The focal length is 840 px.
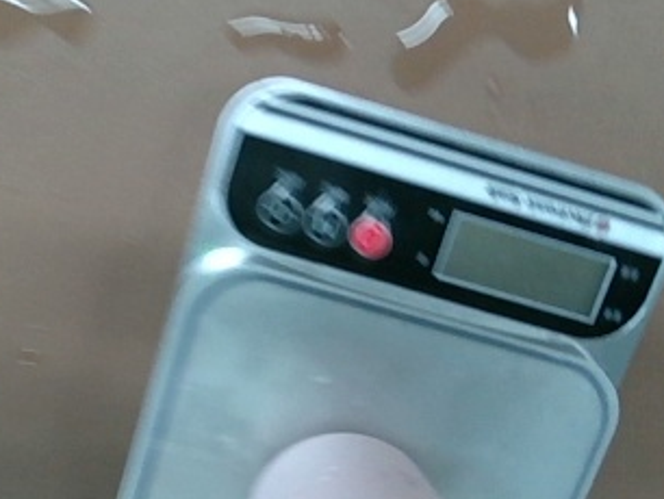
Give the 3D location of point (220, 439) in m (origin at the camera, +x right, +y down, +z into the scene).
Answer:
(-0.036, 0.060, 0.262)

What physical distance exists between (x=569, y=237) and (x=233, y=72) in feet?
0.384

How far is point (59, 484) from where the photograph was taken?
0.297m

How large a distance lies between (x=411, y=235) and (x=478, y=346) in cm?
4.0

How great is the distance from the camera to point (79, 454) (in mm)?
295

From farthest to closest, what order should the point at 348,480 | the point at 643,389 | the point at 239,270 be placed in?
the point at 643,389 → the point at 239,270 → the point at 348,480

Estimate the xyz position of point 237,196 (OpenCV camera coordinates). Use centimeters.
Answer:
(-3.0, -1.6, 25.9)

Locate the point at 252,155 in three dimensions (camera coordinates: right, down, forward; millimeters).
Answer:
(-24, -28, 256)

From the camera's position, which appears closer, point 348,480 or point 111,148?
point 348,480

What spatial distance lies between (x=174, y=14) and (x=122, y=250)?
0.078 metres

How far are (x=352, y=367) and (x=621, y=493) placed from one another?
12.6 centimetres

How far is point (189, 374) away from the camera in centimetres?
25.7

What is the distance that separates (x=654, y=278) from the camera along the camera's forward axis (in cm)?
27.5

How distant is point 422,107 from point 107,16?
0.341 feet

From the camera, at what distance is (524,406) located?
268 mm

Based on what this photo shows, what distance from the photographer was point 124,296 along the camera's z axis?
0.283 m

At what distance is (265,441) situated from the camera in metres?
0.263

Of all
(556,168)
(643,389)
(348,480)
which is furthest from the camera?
(643,389)

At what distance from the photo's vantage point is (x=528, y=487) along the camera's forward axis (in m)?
0.274

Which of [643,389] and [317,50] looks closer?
[317,50]

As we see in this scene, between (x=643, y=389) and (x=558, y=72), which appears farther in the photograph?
(x=643, y=389)

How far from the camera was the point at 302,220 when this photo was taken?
0.260 metres

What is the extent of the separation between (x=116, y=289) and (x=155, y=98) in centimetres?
6.6
